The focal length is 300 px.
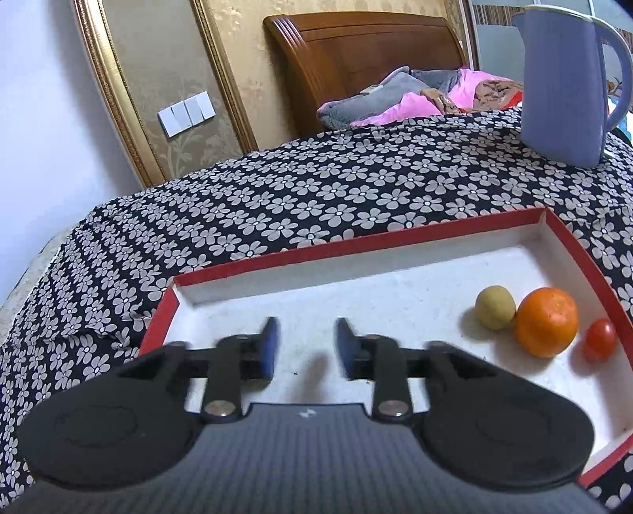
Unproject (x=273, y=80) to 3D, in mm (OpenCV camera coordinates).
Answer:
(-125, -649, 973)

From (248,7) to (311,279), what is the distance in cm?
110.1

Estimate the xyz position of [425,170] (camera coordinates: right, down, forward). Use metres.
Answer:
(0.144, -0.099, 0.330)

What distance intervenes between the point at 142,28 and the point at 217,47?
260 mm

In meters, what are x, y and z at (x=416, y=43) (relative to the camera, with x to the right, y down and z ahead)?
(0.642, -1.231, 1.329)

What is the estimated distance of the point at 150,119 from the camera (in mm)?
709

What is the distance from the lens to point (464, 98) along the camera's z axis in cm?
107.5

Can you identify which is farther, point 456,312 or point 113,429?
point 456,312

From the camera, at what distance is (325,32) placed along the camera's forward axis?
967mm

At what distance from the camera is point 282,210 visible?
335 millimetres

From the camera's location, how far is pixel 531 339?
12.6cm

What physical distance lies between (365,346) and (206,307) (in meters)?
0.169

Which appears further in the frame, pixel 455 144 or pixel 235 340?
pixel 455 144

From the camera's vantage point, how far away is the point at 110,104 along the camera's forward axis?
606mm

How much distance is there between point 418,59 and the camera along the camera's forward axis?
1.354 m

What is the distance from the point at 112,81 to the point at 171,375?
2.839ft

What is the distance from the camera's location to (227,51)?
0.811m

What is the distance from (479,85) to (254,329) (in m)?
1.624

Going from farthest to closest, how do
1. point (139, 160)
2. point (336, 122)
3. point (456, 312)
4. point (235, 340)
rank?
point (336, 122) → point (139, 160) → point (456, 312) → point (235, 340)

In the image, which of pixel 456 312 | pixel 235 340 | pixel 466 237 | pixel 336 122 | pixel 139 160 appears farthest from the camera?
pixel 336 122

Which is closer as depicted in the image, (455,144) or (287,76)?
(455,144)

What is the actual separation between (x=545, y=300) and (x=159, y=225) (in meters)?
0.453

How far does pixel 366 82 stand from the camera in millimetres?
1141
